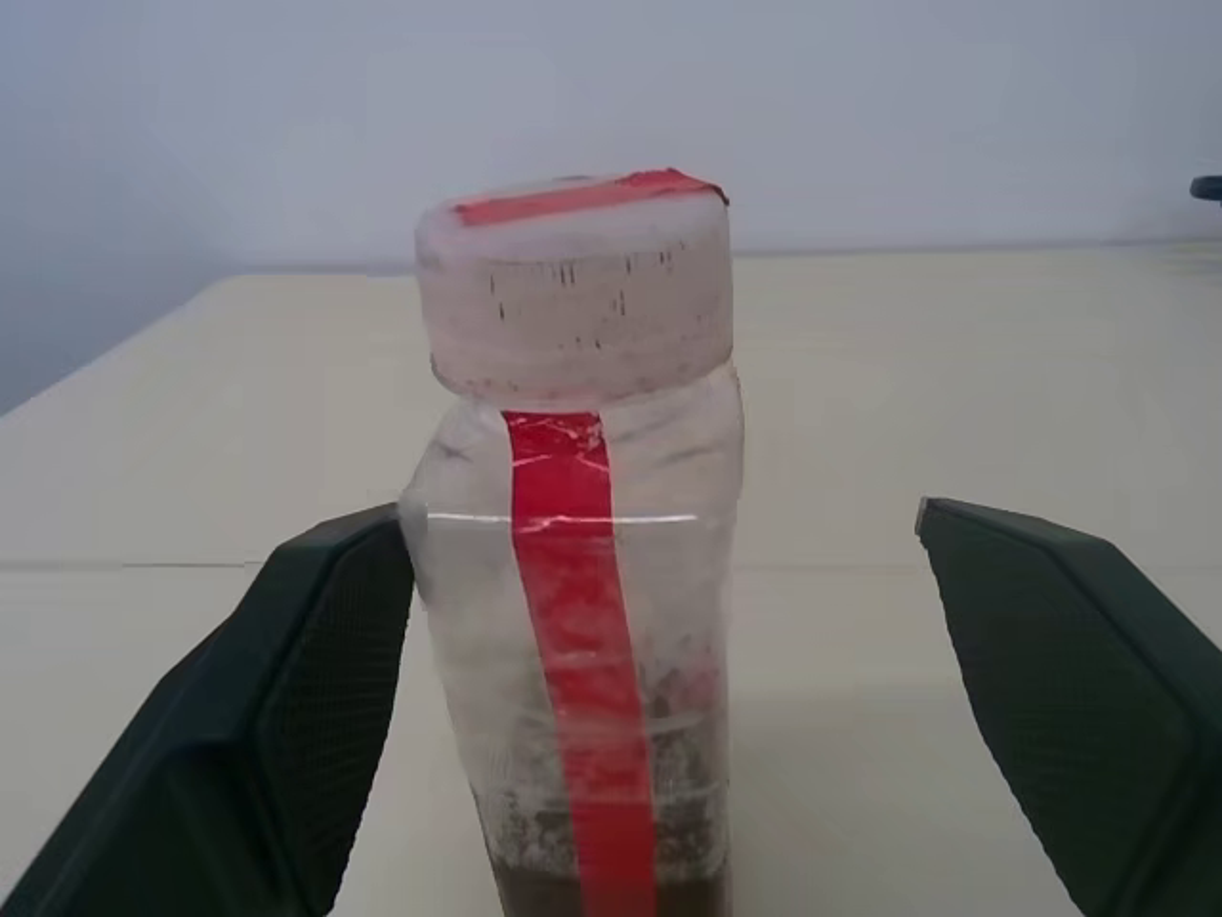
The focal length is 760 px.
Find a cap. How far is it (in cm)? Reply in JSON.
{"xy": [575, 295], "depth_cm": 7.2}
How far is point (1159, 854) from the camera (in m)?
0.06
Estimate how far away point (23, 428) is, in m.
0.44
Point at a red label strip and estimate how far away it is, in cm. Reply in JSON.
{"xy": [562, 476], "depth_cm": 7.9}
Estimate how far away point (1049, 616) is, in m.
0.07
